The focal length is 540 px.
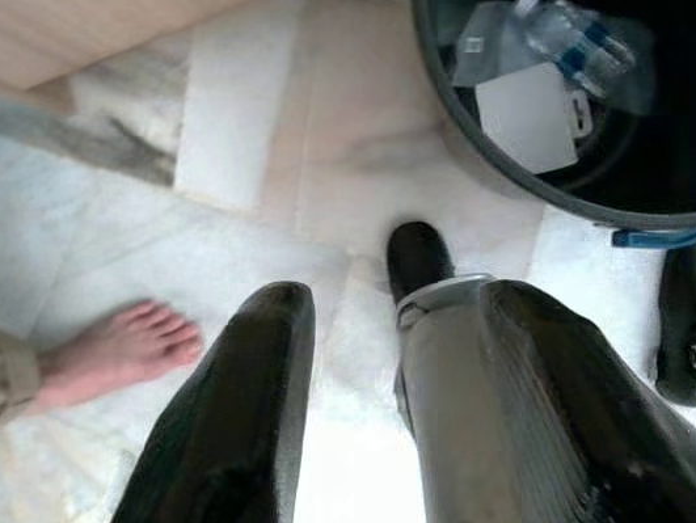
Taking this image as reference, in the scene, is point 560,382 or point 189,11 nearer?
point 560,382

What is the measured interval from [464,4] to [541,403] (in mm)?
543

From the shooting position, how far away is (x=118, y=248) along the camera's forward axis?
656 mm

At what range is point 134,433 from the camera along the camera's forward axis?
26.14 inches

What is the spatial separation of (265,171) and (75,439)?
41.8cm

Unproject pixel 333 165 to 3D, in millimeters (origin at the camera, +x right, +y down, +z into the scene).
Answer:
(-17, -112, 622)

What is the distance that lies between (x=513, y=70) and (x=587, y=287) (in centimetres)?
25.1

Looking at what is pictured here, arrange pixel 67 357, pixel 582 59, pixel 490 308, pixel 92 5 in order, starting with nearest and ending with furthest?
1. pixel 490 308
2. pixel 92 5
3. pixel 582 59
4. pixel 67 357

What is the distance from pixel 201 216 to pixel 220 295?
0.320ft

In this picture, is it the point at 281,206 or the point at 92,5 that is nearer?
the point at 92,5

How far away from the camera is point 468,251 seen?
0.60 meters

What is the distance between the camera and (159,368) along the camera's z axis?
628mm

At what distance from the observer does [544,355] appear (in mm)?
71

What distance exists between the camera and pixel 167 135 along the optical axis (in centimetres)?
64.2

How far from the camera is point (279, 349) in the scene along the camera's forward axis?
7.1 cm

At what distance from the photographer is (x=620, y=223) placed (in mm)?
301

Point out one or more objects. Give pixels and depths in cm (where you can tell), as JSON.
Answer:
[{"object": "crushed clear plastic bottle", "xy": [578, 38]}, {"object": "white card", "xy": [530, 118], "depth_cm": 54.0}]

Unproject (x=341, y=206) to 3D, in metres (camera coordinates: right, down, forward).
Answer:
(-0.008, -0.064, 0.622)
